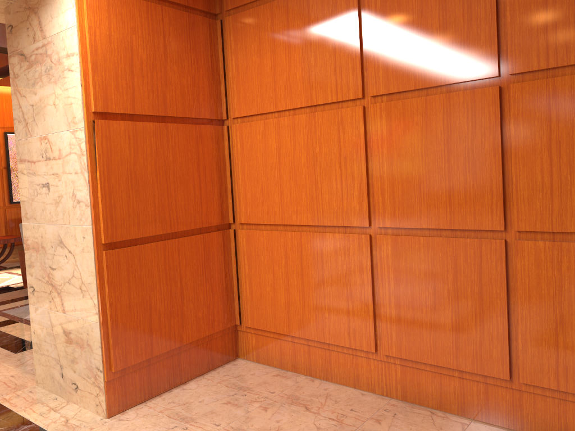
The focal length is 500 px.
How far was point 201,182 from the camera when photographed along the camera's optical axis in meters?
3.64

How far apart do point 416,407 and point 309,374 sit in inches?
32.0

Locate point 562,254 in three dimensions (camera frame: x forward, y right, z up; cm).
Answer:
(244, 135, -29)

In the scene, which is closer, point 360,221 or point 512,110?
point 512,110

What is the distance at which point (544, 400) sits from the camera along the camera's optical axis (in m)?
2.57

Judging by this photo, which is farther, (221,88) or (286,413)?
(221,88)

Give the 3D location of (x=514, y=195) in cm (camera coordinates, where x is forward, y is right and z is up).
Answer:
(256, 116, 0)

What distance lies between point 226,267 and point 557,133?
7.97ft

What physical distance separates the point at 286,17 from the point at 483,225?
73.7 inches

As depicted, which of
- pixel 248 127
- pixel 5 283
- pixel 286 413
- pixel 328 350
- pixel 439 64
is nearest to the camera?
pixel 439 64

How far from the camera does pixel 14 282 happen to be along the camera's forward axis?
7.65 metres

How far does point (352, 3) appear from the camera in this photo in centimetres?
305

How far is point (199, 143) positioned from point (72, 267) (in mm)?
1203

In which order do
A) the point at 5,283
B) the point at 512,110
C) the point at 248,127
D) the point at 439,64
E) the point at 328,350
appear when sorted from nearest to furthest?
the point at 512,110
the point at 439,64
the point at 328,350
the point at 248,127
the point at 5,283

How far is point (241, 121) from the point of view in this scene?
373 cm

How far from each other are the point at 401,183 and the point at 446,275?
1.92 ft

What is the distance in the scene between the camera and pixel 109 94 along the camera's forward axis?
3.07m

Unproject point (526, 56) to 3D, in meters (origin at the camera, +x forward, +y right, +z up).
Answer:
(2.47, 1.19, 0.69)

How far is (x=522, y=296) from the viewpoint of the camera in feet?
8.42

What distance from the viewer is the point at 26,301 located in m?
6.37

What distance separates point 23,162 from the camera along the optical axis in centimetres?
351

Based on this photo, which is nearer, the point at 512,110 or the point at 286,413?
the point at 512,110

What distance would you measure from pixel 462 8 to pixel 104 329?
2.77 metres
